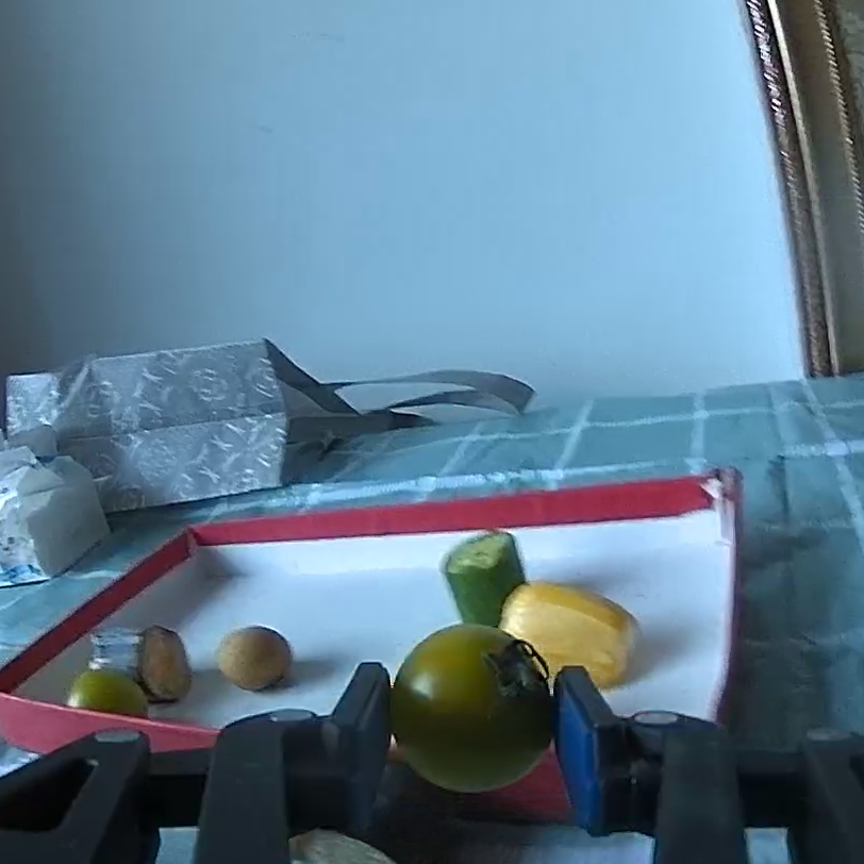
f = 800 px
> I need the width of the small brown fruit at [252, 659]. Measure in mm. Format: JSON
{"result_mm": 29}
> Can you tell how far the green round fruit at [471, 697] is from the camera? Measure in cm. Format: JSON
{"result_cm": 12.5}
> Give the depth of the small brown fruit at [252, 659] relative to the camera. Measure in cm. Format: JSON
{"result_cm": 31.7}
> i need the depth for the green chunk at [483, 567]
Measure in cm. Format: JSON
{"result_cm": 32.4}
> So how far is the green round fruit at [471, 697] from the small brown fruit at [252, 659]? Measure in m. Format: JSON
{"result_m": 0.216}
